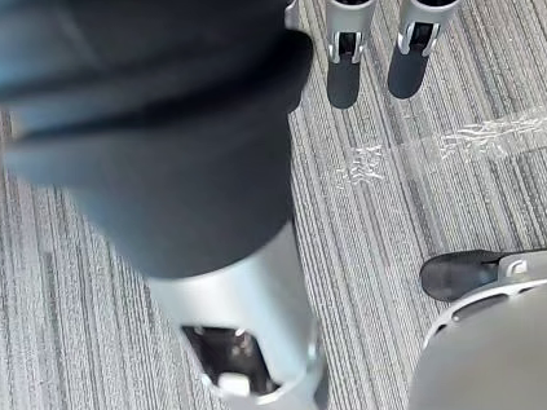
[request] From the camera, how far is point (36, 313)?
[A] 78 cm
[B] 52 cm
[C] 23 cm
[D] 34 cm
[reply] A
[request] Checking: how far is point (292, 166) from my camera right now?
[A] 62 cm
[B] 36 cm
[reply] A
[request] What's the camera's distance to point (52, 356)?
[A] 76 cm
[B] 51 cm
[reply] A
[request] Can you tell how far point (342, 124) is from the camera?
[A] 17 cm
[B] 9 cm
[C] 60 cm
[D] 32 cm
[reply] C
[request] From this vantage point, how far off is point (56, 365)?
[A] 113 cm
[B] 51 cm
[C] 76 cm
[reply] C
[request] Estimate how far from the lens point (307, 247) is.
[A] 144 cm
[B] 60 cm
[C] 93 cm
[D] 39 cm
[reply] B
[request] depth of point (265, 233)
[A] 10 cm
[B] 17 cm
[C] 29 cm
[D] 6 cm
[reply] D
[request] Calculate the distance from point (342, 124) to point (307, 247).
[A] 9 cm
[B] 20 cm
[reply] B
